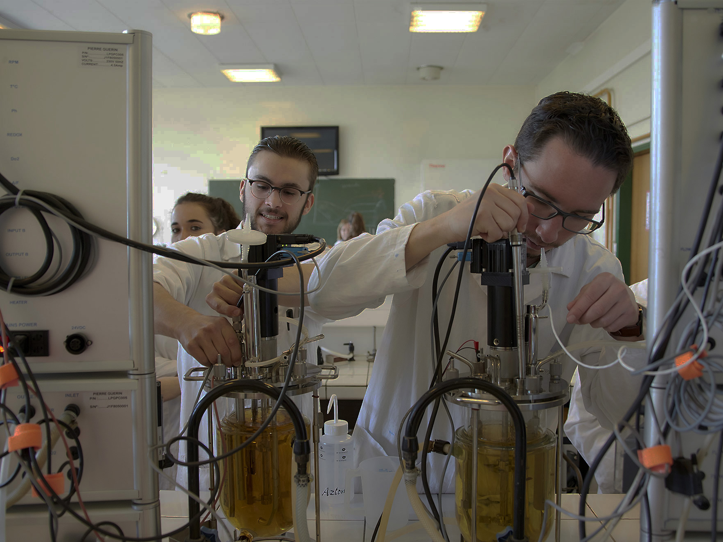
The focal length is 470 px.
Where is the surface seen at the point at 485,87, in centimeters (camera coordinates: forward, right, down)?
(536, 143, -210)

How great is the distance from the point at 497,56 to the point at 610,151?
404 centimetres

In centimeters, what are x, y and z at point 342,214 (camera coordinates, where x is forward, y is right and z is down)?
(538, -22, -64)

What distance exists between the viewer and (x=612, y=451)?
1661 mm

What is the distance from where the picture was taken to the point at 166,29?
3928 mm

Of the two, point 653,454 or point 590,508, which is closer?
point 653,454

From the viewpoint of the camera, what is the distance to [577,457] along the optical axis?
6.18 feet

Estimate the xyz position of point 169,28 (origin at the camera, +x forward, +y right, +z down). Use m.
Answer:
(3.90, -1.60, -2.02)

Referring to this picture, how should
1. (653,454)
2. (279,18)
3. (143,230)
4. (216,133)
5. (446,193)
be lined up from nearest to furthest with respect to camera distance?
(653,454) → (143,230) → (446,193) → (279,18) → (216,133)

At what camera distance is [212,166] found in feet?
18.2

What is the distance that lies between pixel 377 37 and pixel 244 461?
4150mm

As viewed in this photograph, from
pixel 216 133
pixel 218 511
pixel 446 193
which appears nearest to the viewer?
pixel 218 511

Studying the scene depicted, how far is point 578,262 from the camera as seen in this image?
1.26 m

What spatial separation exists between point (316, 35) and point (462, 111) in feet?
6.72

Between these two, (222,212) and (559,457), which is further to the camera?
(222,212)

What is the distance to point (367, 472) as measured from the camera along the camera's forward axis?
79 centimetres

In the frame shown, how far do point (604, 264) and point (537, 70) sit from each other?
4.31 m

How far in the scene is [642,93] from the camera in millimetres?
3215

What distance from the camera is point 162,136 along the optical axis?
549cm

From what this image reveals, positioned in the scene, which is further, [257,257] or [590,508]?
[590,508]

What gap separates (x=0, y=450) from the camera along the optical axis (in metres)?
0.64

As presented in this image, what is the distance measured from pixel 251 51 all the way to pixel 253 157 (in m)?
3.30

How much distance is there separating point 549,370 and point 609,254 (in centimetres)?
74
